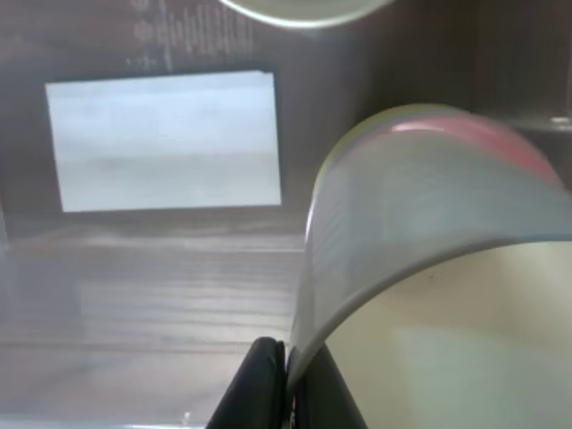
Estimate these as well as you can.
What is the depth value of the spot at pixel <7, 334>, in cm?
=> 23.0 centimeters.
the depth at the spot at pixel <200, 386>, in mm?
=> 191 millimeters.
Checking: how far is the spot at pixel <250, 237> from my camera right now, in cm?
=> 29.5 centimeters.
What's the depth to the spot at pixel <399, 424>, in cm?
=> 13.4 centimeters.
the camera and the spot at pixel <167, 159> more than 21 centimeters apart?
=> Yep.
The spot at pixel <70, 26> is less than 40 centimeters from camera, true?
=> Yep.
